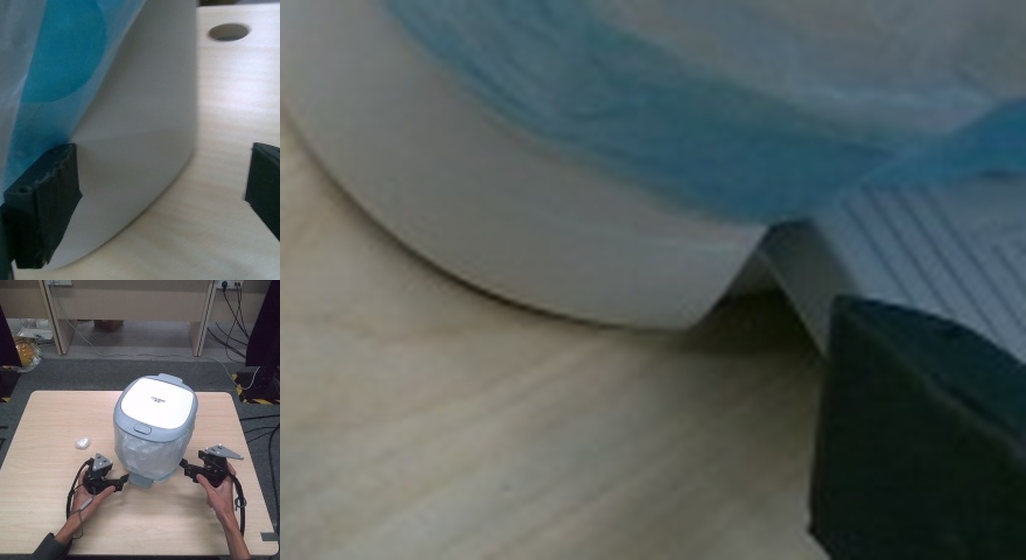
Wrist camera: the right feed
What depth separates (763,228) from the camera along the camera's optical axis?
0.11 metres

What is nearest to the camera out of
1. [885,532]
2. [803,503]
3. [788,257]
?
[885,532]

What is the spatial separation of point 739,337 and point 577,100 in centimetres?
5.5

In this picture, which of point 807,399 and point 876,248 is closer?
point 876,248

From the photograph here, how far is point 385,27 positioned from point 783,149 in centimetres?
4.1

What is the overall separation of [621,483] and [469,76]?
0.171 feet

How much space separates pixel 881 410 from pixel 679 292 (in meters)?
0.04

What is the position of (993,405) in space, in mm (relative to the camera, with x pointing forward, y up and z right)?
(81, -9, 23)

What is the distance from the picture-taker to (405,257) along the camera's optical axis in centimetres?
13.8

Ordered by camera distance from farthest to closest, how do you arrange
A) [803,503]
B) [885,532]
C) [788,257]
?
[803,503] > [788,257] > [885,532]

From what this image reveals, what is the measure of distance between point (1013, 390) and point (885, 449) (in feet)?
0.04

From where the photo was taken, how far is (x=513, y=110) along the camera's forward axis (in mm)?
105

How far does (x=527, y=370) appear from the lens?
0.13 metres

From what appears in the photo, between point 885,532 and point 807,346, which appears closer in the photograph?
point 885,532

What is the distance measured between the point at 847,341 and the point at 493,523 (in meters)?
0.05

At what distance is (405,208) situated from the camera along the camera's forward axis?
5.01 inches

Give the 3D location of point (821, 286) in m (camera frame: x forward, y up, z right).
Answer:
(0.109, -0.001, 0.016)

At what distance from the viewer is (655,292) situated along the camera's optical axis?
0.433 feet

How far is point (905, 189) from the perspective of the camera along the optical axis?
0.11 m

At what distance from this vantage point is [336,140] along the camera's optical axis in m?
0.13

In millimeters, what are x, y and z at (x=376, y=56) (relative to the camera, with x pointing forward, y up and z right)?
(112, 24, -30)

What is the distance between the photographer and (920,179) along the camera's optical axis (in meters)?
0.11
